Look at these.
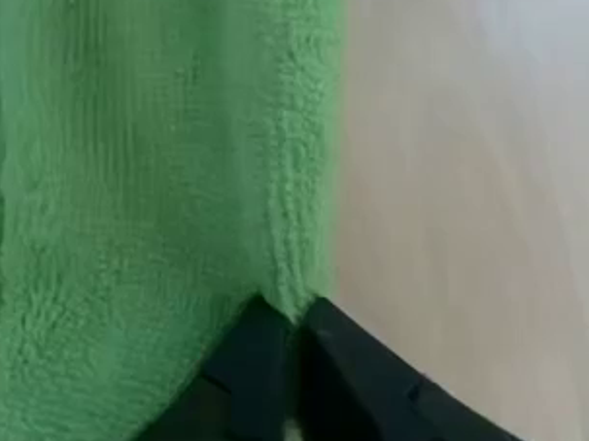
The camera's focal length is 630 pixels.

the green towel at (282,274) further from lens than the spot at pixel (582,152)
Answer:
no
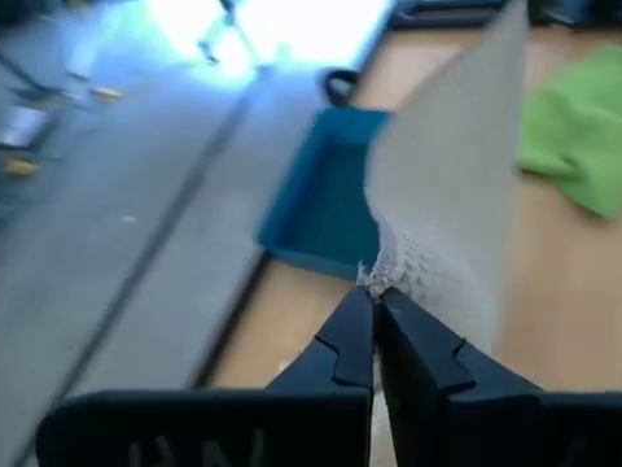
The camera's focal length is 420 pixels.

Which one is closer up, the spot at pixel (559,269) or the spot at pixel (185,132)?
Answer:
the spot at pixel (559,269)
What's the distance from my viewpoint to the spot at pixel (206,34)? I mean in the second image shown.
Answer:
2975 millimeters
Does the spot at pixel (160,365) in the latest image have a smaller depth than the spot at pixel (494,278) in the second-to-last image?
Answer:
no
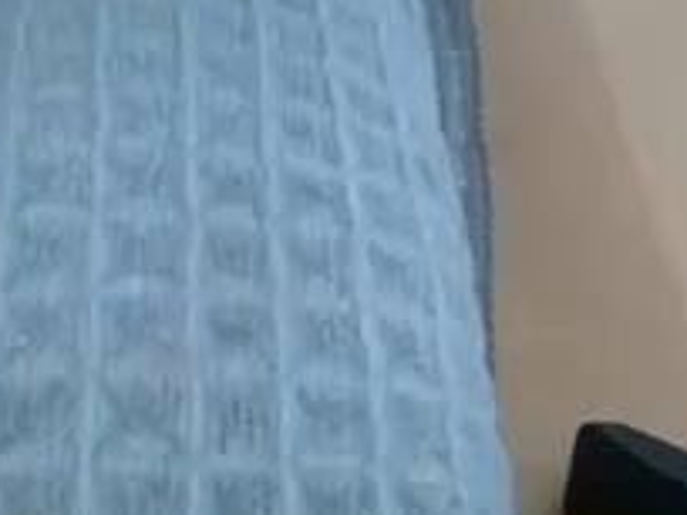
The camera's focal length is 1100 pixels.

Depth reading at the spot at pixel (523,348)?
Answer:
124 millimeters
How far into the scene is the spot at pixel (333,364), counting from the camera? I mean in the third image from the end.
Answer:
79 millimeters
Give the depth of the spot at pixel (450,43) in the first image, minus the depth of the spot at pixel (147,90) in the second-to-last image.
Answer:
-2687 millimeters
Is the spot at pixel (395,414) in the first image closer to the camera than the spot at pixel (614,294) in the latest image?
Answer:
yes
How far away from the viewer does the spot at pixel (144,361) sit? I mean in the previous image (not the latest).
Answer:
1633 millimeters
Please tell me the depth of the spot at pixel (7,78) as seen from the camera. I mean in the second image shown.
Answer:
3349 millimeters
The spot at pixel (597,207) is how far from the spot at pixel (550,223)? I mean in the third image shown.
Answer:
6 millimeters
